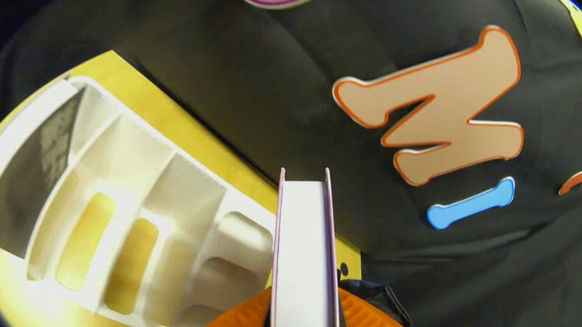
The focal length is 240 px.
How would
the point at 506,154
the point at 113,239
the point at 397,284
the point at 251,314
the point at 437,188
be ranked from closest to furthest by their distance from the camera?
the point at 251,314 → the point at 113,239 → the point at 506,154 → the point at 437,188 → the point at 397,284

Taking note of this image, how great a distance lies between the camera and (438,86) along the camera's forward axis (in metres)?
0.30

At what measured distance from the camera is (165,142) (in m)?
0.26

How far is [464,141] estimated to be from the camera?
0.37 metres

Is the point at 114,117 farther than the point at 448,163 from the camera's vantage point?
No

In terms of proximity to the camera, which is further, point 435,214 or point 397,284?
point 397,284

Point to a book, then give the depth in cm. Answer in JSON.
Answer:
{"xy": [304, 291], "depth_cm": 9.7}

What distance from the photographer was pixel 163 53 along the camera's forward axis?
392 mm

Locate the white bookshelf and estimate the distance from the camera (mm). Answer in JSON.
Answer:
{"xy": [132, 231], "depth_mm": 319}

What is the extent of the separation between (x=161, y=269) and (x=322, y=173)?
41.7 centimetres

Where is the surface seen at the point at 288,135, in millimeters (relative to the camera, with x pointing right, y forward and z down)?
(-5, 489, -68)

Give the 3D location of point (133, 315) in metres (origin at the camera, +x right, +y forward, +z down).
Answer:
(-0.257, 0.231, 0.252)

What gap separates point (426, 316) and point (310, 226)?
51.50 inches

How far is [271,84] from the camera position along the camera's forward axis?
0.40 meters

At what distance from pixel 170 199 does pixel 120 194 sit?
0.358 ft

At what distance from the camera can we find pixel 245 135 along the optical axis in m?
0.53

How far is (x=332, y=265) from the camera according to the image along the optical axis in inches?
4.21

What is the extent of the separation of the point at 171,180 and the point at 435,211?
0.66 metres

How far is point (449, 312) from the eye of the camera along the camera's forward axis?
762 mm
